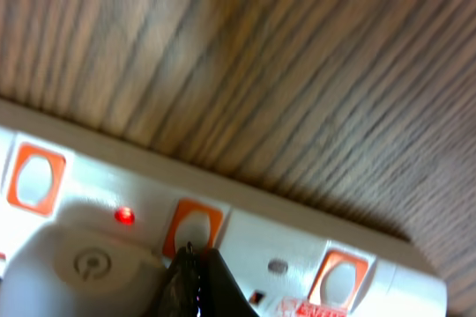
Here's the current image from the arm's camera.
### Suppose the white plastic power strip leans over sideways onto the orange-framed switch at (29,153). Which side of the white plastic power strip should be propped, right or left, camera's view?
left

### A curtain is lowered over the photo from its top edge. Which of the white plastic power strip or the orange-framed switch gets covered first?
the orange-framed switch

### If the white plastic power strip were moved to the other side of the orange-framed switch, which way would it travel in the picture, right or left?
left

